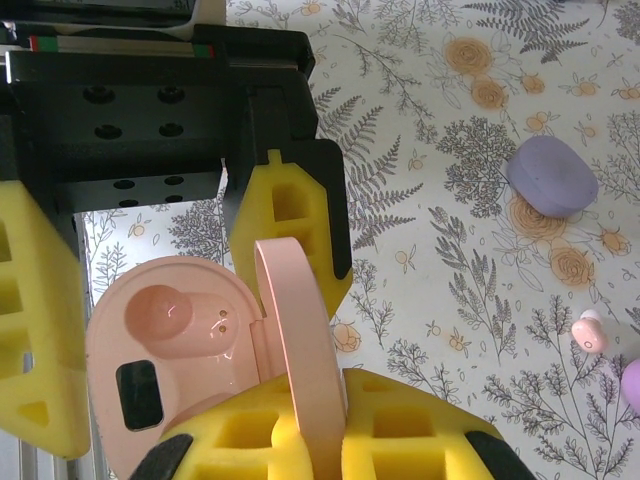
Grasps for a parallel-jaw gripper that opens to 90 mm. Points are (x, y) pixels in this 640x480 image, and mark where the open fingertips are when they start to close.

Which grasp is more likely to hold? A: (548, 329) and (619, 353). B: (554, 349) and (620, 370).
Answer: A

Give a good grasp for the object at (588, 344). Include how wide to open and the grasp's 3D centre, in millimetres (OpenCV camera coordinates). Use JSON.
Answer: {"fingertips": [[553, 319], [617, 341]], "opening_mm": 40, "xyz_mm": [166, 57, 245]}

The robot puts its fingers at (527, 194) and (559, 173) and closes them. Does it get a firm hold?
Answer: No

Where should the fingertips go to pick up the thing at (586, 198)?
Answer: [[496, 144], [592, 226]]

